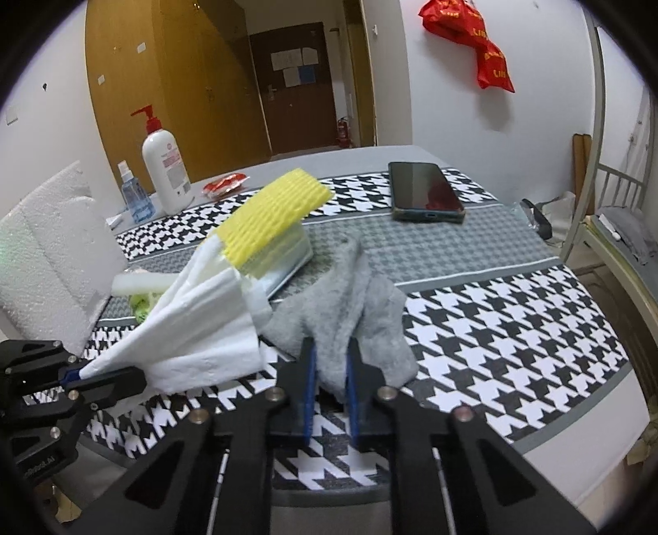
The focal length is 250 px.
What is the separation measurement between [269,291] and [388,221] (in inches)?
5.41

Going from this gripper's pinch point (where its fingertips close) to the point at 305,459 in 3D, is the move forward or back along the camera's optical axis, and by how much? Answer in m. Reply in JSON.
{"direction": "back", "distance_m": 0.030}

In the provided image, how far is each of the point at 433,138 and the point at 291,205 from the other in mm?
1264

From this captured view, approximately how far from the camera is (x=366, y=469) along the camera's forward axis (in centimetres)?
9.2

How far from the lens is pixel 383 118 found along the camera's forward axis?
4.823 feet

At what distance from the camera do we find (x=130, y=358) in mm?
101

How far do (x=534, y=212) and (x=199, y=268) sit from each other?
64.87 inches

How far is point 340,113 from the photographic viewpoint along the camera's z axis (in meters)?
3.091

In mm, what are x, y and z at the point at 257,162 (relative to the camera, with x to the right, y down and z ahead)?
(-866, -1411, 2715)

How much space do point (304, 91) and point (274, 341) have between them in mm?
3822

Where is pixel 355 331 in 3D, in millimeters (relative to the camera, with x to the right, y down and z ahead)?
(14, 28, 135)

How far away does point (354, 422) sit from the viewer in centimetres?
7.2

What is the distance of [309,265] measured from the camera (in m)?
0.205

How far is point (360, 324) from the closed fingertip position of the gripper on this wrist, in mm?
22

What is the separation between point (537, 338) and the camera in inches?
4.79

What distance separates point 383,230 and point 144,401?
24.4 centimetres

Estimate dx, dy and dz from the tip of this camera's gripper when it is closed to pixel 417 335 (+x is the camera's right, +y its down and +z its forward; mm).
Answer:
(52, -3, 15)

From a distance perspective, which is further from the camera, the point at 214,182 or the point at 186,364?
the point at 214,182

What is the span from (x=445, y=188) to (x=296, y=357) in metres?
0.248

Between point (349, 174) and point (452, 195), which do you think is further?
point (349, 174)

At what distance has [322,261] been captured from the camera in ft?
0.677

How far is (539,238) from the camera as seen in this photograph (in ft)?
0.636

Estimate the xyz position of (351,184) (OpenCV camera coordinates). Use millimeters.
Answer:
(29, -128, 321)

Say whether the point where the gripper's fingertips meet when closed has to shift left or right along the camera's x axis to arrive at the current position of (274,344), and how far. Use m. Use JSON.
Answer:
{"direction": "left", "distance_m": 0.036}

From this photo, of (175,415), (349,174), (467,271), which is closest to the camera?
(175,415)

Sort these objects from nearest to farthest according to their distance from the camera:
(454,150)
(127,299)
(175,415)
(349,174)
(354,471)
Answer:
(354,471), (175,415), (127,299), (349,174), (454,150)

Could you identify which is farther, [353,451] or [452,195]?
[452,195]
